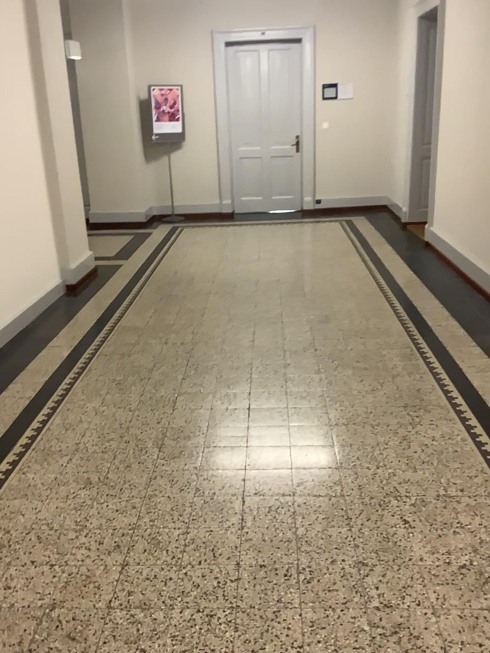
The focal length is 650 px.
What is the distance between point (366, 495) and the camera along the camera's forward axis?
2583 millimetres

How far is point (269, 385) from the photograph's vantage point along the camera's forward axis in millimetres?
3614

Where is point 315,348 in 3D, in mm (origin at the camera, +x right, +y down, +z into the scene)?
(443, 141, 4116)

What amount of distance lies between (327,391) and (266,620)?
1.67 metres

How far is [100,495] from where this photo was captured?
8.71 ft

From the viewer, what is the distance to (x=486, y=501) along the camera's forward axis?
250 cm

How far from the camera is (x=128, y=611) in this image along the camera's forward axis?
2033 millimetres

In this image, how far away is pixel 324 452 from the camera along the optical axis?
115 inches

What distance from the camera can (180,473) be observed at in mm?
2787

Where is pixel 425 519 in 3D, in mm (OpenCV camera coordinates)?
(663, 713, 2419)

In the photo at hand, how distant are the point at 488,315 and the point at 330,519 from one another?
2694 mm

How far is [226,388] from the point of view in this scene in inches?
141

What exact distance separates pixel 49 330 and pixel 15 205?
0.96 metres

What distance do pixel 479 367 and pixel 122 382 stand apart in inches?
80.4

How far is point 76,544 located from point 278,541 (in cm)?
73

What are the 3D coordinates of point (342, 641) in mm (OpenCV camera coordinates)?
(279, 906, 1889)

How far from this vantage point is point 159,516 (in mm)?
2504
